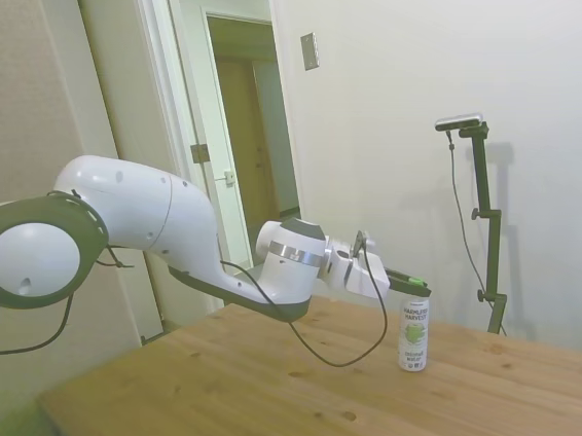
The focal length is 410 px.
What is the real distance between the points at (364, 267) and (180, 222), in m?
0.371
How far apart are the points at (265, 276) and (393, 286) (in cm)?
25.4
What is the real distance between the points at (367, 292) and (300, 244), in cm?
15.2
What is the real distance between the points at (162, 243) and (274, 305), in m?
0.217
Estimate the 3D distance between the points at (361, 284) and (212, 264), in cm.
26.9
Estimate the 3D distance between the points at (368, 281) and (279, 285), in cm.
15.9
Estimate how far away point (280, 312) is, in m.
0.676
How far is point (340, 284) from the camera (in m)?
0.737
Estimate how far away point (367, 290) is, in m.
0.725
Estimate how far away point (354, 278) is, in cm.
72.7
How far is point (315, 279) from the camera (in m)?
0.709
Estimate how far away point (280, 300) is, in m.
0.675
